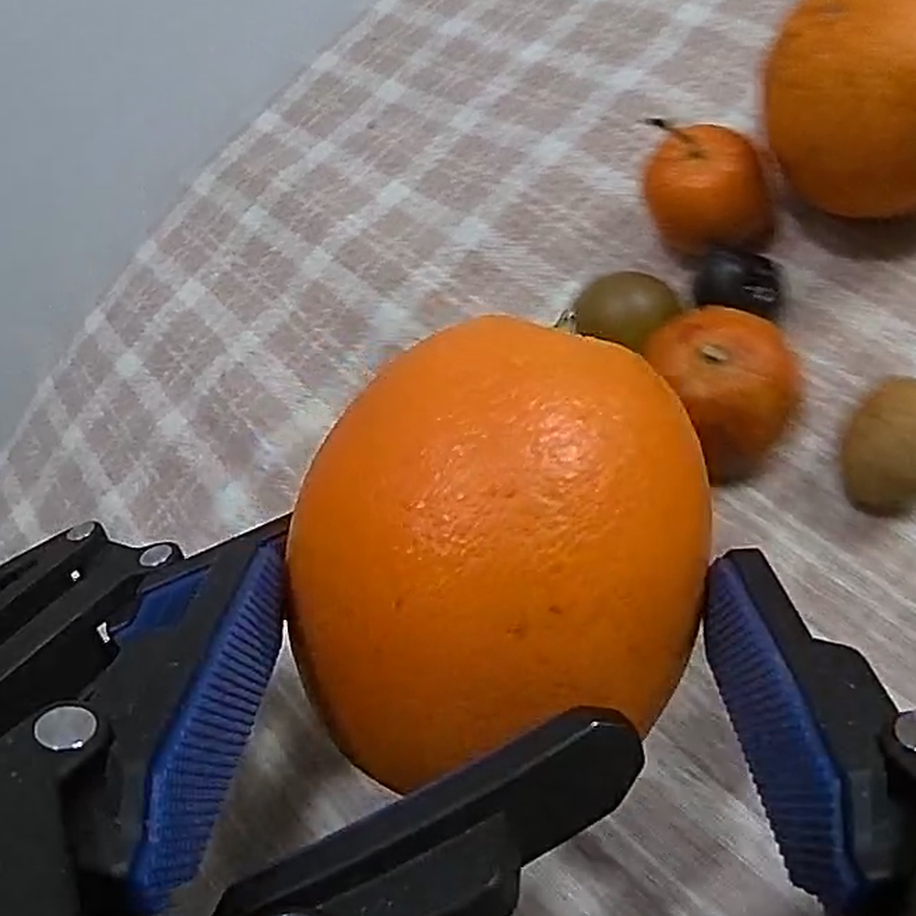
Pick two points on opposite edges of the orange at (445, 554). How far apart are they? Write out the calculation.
Actual size ~ 6.1 cm
Edges: (289, 592), (711, 490)
Size in the image = sqrt((711 - 289)**2 + (592 - 490)**2) = 434 px
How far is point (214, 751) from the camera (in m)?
0.084
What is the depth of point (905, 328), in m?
0.201
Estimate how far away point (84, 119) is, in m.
0.336
